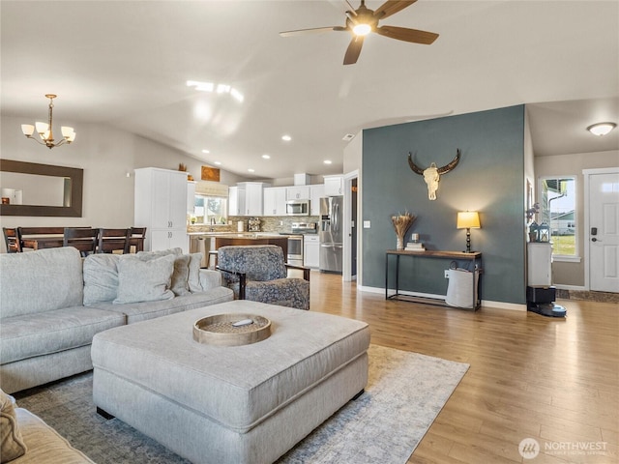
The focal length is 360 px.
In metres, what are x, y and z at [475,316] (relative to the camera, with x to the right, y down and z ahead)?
(1.99, 1.02, 4.27)

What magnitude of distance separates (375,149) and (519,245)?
2496mm

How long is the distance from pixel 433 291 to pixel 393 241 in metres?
0.95

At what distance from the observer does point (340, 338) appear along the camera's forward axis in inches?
77.2

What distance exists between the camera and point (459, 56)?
11.9 ft

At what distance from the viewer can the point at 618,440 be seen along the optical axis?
181 cm

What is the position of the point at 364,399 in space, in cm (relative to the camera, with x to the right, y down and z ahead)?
(34, 103, 219)

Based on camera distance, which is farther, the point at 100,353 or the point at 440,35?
the point at 440,35

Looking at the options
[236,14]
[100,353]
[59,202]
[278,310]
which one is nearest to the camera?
[100,353]

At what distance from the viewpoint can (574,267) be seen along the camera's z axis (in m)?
6.17

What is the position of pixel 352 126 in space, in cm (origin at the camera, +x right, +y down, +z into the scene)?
(69, -170, 571)

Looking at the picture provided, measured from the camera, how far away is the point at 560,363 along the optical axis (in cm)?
280

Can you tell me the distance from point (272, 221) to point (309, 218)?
1.25m

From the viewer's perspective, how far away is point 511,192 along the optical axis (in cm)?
460

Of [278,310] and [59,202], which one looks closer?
[278,310]

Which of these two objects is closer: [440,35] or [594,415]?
[594,415]

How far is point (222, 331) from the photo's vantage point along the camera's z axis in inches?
75.5

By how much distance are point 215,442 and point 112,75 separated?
4587mm

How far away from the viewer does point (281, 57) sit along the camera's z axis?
12.9 feet

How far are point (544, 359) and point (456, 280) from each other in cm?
173

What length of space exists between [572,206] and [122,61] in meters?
7.28

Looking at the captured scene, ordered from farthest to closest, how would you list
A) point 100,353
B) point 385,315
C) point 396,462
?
point 385,315
point 100,353
point 396,462

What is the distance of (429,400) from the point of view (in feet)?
7.19
